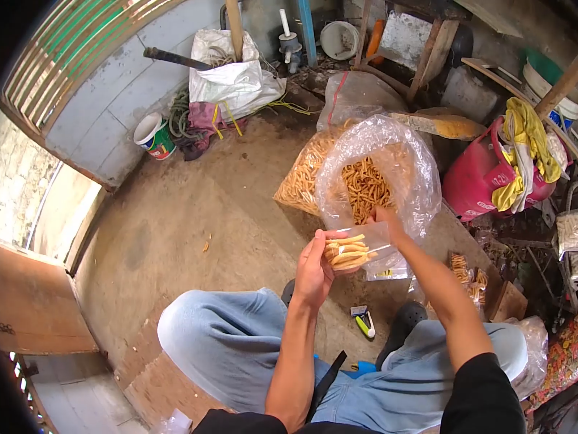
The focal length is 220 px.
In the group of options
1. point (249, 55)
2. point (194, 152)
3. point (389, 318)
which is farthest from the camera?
point (194, 152)

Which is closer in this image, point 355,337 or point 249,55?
point 355,337

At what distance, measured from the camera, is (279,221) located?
0.783 m

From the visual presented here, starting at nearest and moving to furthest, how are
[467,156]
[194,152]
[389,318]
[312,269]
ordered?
[312,269], [467,156], [389,318], [194,152]

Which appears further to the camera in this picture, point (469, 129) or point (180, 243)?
point (180, 243)

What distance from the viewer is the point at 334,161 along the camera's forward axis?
49.7 centimetres

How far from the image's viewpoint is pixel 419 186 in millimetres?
502

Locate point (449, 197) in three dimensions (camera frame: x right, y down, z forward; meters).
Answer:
(0.584, -0.080, 0.655)

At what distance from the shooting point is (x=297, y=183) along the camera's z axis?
2.152 ft

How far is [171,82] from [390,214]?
3.920 feet

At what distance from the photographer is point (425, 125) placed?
1.743 feet

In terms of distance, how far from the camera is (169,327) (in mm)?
244

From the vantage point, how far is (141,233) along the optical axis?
88.6 cm

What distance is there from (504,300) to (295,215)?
34.37 inches

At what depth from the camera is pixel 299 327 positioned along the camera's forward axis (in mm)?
328

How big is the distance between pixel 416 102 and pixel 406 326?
39.72 inches

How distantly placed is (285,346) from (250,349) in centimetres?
6.2

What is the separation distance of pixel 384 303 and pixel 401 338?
138mm

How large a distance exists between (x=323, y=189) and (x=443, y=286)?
34.4 cm

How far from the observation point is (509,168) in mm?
313

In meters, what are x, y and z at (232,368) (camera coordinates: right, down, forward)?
(-0.090, 0.221, 0.265)

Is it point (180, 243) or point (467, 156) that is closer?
point (467, 156)

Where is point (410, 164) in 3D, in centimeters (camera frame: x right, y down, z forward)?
(34.9, -15.7, 56.2)
